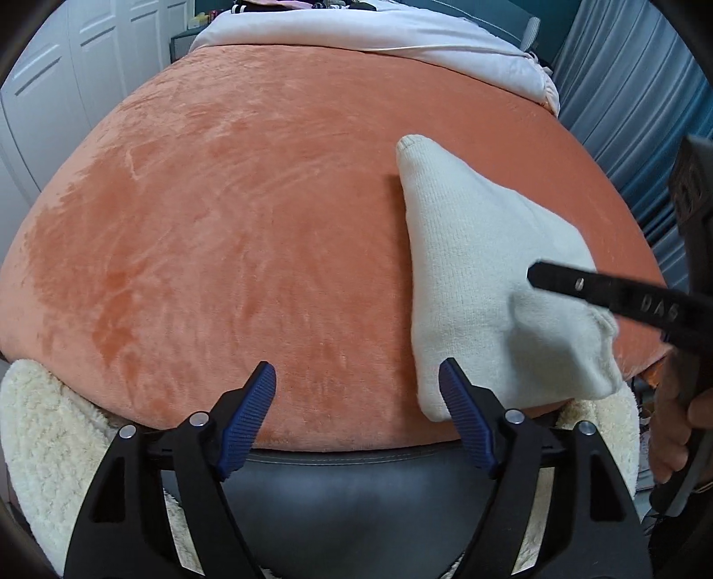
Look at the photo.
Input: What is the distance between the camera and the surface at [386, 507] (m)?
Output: approx. 0.174 m
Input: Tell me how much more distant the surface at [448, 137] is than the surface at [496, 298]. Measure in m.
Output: approx. 0.235 m
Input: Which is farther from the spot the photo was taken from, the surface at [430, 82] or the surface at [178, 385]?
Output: the surface at [430, 82]
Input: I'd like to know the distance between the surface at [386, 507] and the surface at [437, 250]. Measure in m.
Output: approx. 0.218 m
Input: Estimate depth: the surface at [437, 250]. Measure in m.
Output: approx. 0.210 m
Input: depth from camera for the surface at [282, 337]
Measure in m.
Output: approx. 0.205 m
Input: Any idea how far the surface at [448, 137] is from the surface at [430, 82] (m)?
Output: approx. 0.381 m
